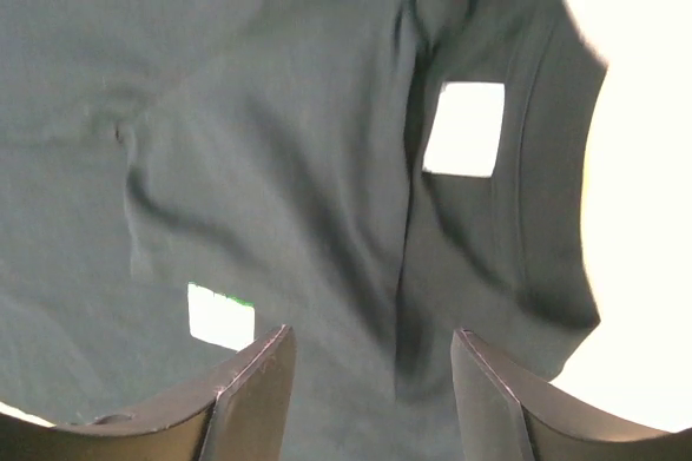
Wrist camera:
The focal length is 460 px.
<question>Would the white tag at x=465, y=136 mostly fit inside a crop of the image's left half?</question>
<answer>no</answer>
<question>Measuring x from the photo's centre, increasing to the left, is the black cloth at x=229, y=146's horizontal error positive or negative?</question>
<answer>positive</answer>
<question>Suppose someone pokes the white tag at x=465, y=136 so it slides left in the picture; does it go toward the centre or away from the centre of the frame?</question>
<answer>toward the centre</answer>
